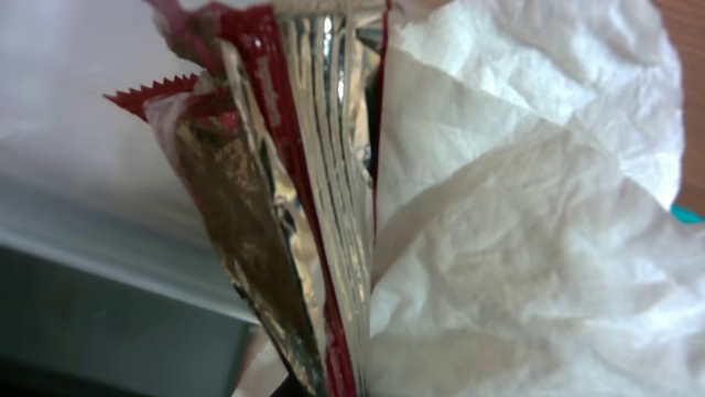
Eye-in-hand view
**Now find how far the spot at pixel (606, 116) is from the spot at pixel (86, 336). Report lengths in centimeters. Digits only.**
47.3

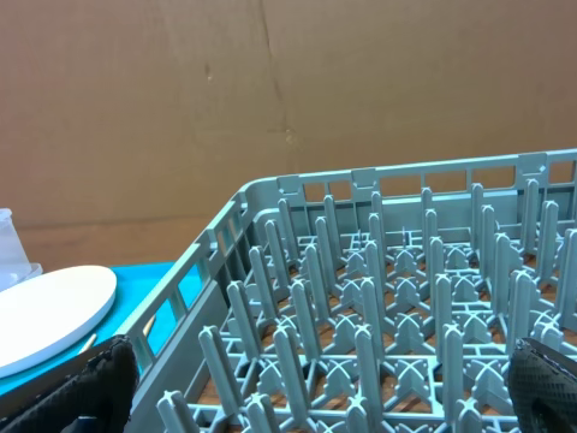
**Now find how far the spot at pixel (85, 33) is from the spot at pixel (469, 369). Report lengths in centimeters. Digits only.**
67.8

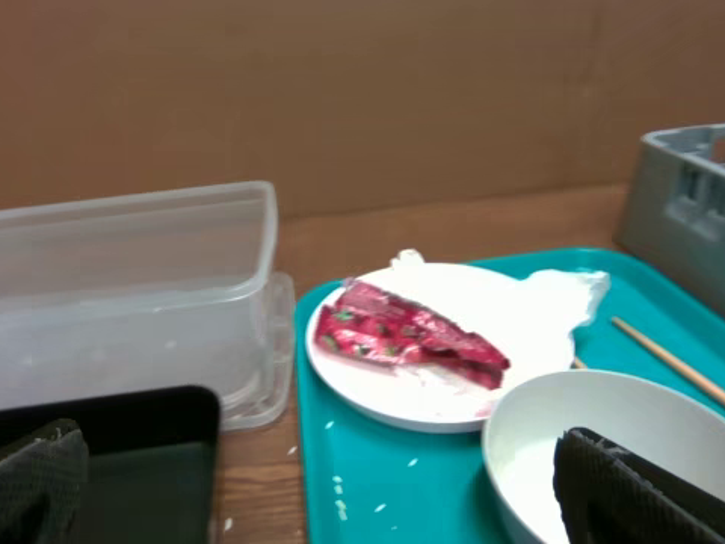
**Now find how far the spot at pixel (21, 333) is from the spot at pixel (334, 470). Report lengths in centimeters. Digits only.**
20.2

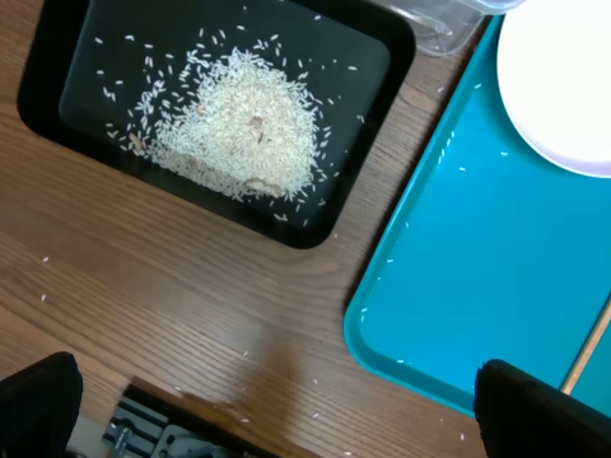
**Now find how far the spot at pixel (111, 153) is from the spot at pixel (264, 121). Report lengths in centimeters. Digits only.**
13.6

